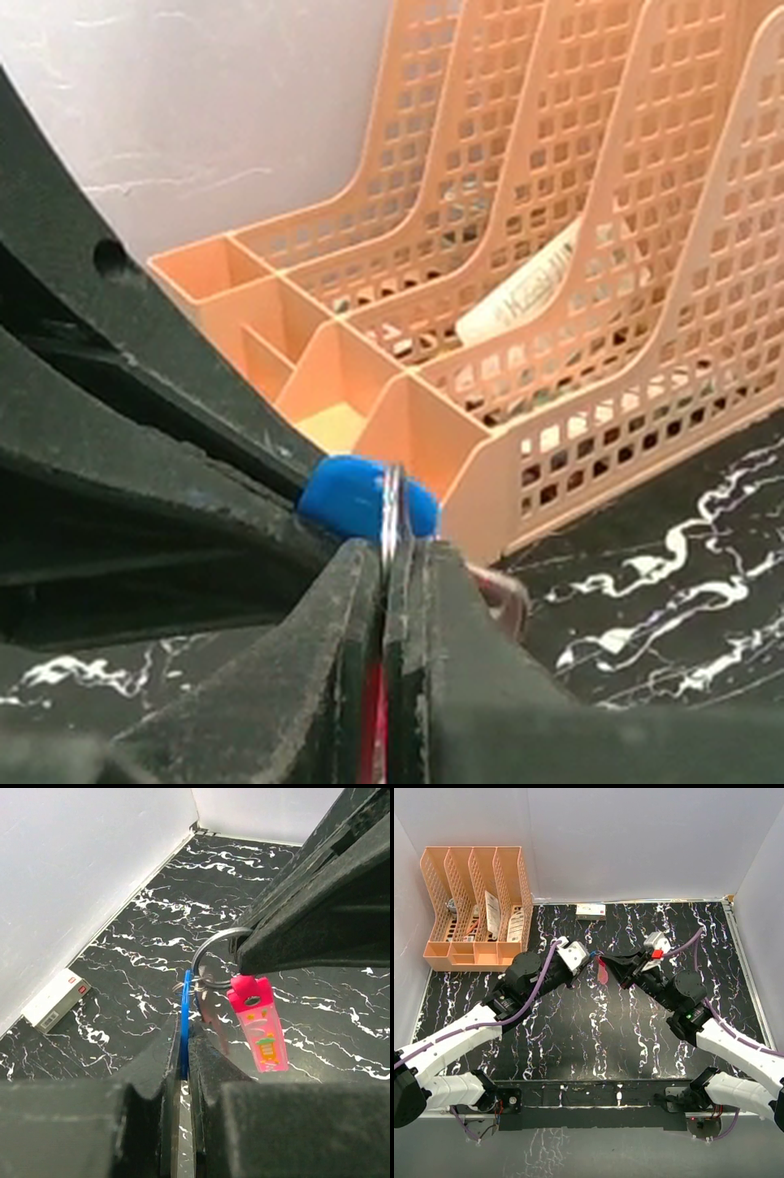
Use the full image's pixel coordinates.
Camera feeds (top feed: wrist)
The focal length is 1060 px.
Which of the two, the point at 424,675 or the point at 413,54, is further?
the point at 413,54

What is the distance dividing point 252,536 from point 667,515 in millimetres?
491

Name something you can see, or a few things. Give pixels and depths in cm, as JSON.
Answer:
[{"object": "orange file rack", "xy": [608, 188], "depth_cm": 63.8}]

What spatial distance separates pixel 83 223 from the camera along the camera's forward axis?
6.72 inches

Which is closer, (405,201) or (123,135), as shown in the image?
(123,135)

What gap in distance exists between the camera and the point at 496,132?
2.536 ft

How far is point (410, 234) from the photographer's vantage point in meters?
0.770

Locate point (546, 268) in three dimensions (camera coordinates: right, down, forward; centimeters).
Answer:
(10.6, -8.4, 71.9)

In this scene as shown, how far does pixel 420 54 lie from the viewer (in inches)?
31.48

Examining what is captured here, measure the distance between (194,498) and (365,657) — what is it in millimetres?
65

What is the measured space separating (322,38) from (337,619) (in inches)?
30.02

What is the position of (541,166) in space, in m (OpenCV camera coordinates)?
(0.101, -0.150, 0.708)

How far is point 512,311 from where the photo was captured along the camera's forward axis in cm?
70.5

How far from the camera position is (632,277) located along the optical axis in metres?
0.691

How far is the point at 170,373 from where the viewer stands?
0.569 feet

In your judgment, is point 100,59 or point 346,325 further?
point 100,59

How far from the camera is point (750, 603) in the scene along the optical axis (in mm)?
559

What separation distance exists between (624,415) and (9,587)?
47.0cm
